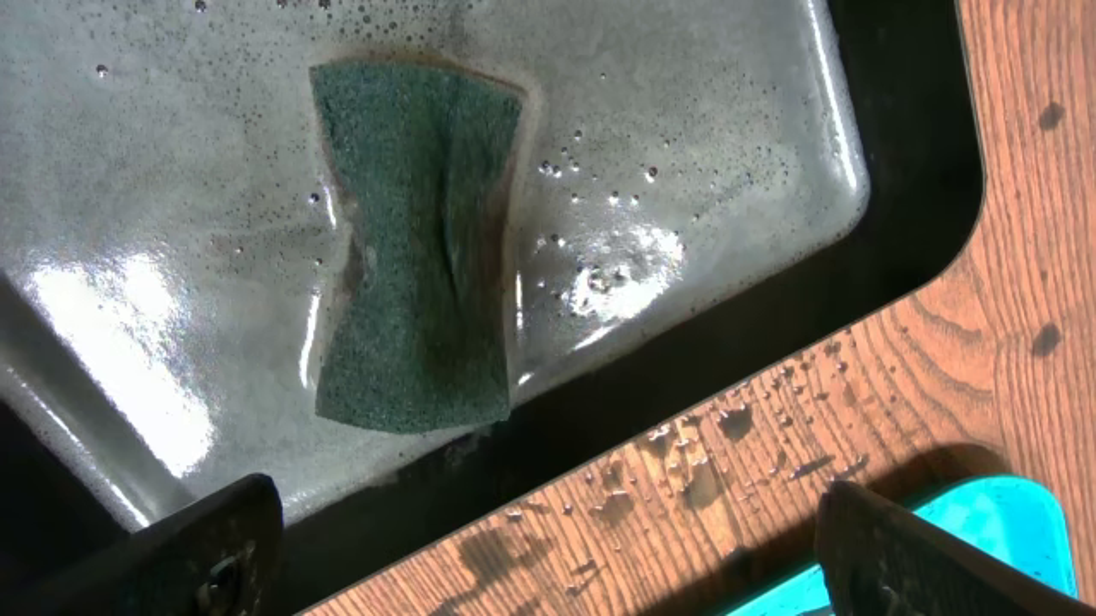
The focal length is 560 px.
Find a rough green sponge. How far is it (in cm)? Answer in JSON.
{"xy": [416, 242], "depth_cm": 13.2}
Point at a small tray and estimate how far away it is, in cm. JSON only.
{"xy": [720, 137], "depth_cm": 16.8}
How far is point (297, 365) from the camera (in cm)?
16.3
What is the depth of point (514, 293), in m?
0.169
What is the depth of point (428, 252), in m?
0.134
